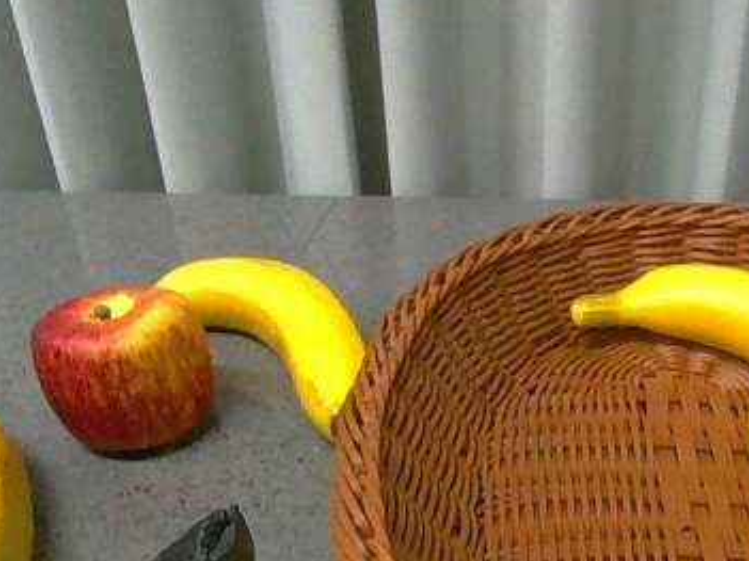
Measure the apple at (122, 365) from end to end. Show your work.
Real size ≈ 7.3 cm
Opposite edges: (110, 288), (137, 450)
Size in the image = √((137 - 110)² + (450 - 288)²) = 164 px
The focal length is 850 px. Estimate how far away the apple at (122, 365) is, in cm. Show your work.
Depth = focal length · real size / size in the image = 850 · 7.3 / 164 = 37.8 cm
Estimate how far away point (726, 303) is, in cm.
39.6
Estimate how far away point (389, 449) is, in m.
0.29
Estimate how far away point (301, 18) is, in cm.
59.4
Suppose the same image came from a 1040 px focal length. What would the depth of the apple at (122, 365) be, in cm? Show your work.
Depth = focal length · real size / size in the image = 1040 · 7.3 / 164 = 46.3 cm
